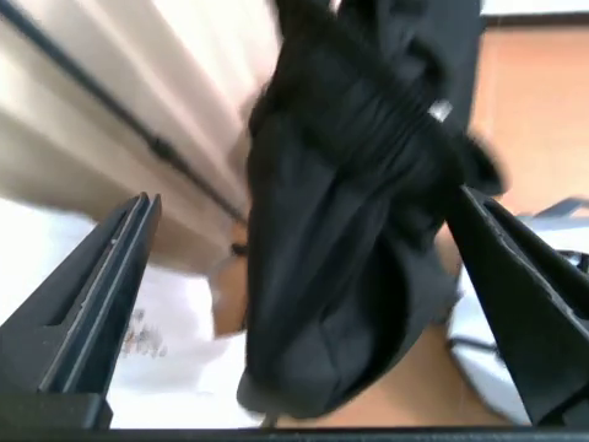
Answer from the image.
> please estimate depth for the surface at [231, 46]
115.8 cm
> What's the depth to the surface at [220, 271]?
140.1 cm
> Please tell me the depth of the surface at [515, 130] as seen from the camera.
138.5 cm
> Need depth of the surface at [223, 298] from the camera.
136.0 cm
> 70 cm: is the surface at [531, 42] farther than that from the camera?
yes
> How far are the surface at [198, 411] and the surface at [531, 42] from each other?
160.3 cm
